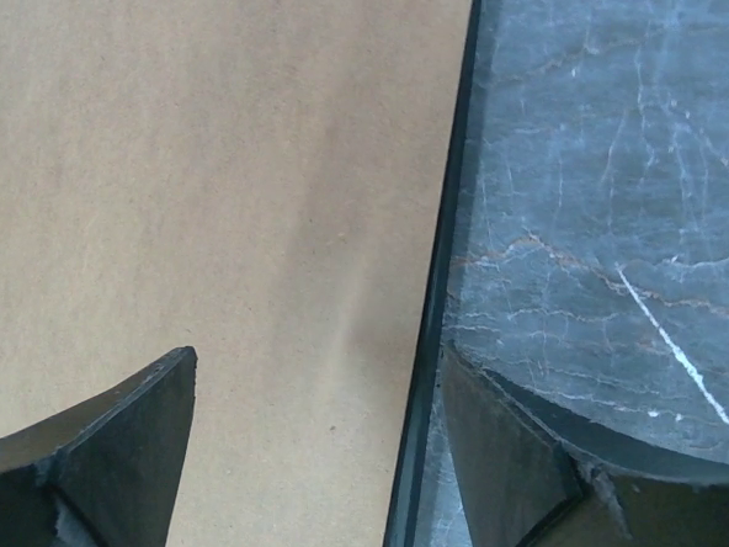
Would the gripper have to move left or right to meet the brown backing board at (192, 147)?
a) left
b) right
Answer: a)
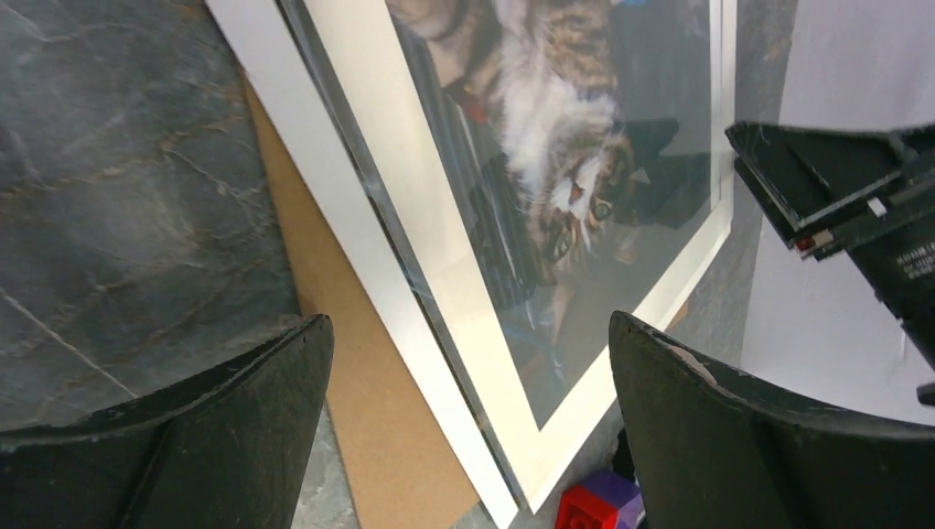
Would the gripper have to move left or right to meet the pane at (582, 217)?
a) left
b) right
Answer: b)
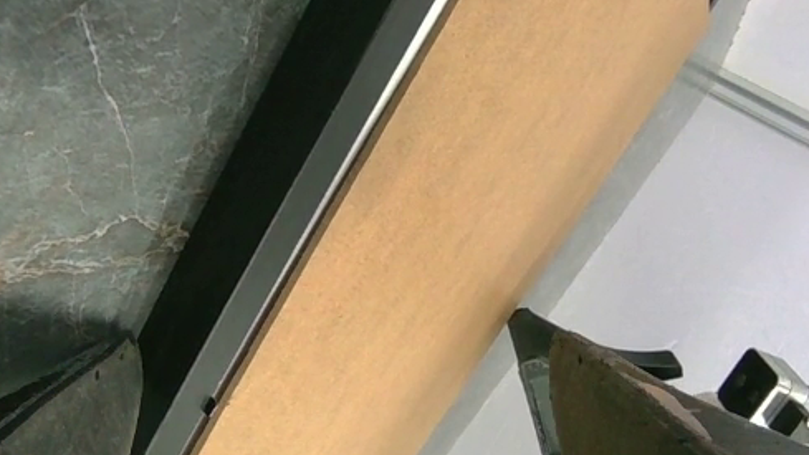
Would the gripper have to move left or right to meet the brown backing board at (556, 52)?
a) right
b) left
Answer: a)
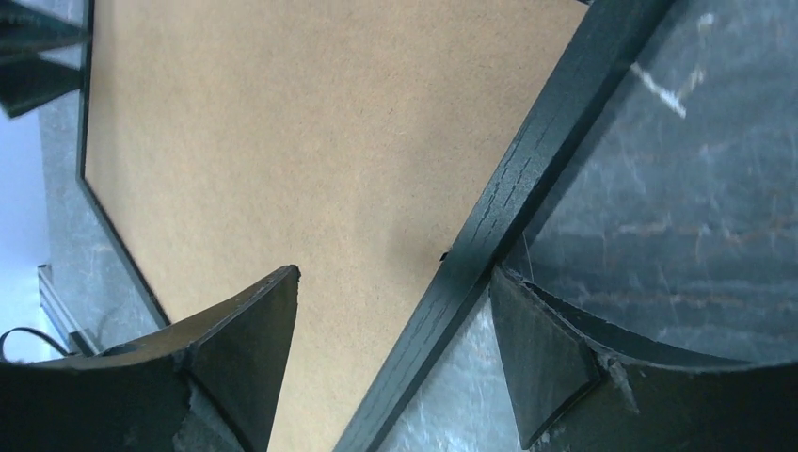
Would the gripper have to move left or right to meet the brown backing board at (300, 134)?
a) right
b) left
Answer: b)
